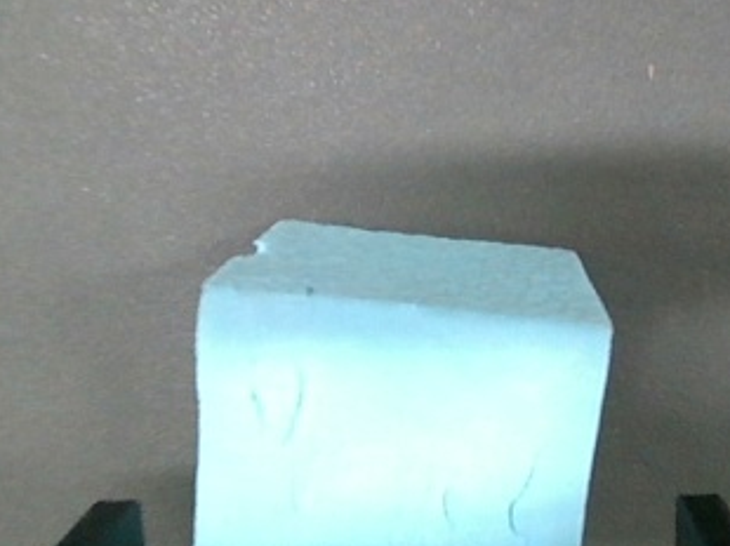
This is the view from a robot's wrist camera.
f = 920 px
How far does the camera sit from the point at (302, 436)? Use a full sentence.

The range from the camera to the point at (302, 436) is 12.7 cm.

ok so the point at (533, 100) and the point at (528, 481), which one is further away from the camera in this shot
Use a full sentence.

Of the point at (533, 100) and the point at (528, 481), the one with the larger depth is the point at (533, 100).

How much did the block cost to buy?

The photo doesn't show what it cost, so I can't tell.

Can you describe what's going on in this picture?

A pale blue block with a few curved marks on its bright face sits on a plain grey-brown surface. Its far left edge has a small notch, and a soft shadow falls around it. Dark tips, probably the gripper's fingers, poke in at the lower left and lower right.

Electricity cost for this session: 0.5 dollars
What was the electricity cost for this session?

0.5 dollars

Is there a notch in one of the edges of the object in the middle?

Yes, near its top left.

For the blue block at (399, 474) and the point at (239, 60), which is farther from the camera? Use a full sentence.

In terms of distance to the camera, between the blue block at (399, 474) and the point at (239, 60) the larger belongs to the point at (239, 60).

